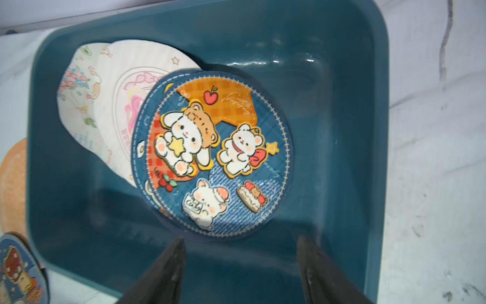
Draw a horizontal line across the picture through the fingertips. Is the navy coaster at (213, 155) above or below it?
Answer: above
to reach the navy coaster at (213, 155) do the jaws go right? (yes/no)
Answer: no
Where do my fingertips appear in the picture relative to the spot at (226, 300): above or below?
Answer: above
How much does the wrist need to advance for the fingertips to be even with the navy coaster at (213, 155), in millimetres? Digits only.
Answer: 108
